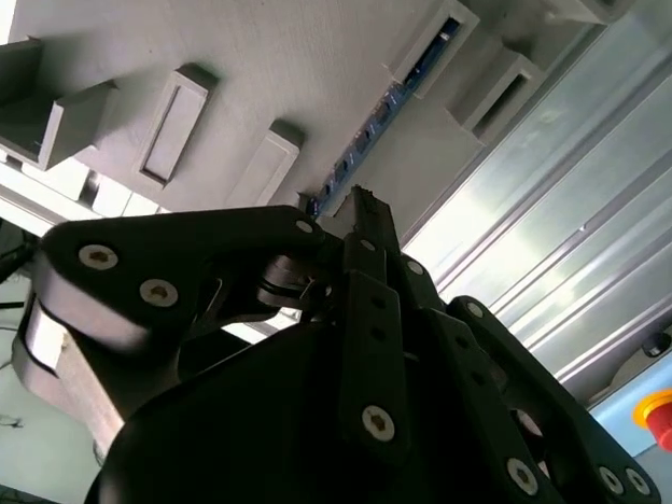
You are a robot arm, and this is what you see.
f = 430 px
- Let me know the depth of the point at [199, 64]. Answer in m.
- 0.188 m
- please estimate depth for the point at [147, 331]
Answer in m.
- 0.069 m
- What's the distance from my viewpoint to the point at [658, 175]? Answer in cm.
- 21.6 cm
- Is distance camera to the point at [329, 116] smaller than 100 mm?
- no
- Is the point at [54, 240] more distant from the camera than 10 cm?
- no
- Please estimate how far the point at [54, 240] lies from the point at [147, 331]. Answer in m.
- 0.025 m
